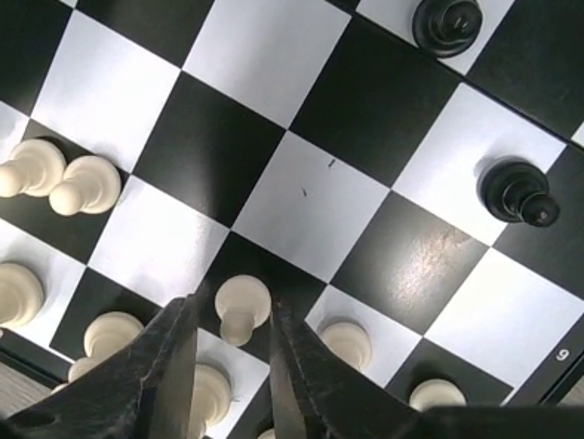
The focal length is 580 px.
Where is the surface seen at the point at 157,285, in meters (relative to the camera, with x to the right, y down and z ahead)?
(-0.039, 0.019, 0.165)

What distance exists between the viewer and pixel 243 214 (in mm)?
158

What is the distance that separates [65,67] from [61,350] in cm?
8.4

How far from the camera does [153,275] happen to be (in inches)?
6.45

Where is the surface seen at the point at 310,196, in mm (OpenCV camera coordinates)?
(5, -6, 156)

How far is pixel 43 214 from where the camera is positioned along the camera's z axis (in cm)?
16.0

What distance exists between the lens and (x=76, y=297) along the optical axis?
167 millimetres

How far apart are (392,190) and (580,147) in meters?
0.047

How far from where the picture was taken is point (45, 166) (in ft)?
0.487

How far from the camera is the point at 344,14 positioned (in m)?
0.144

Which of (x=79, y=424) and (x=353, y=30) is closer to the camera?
(x=79, y=424)

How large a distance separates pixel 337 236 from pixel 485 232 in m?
0.039

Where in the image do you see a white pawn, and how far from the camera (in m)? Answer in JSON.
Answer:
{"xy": [242, 295], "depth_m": 0.158}

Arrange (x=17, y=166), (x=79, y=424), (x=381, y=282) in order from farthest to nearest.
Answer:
(x=381, y=282) → (x=17, y=166) → (x=79, y=424)

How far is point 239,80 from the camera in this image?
0.487 feet

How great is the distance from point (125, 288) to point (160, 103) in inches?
2.14

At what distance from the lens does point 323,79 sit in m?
0.148

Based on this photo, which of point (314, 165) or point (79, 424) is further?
point (314, 165)
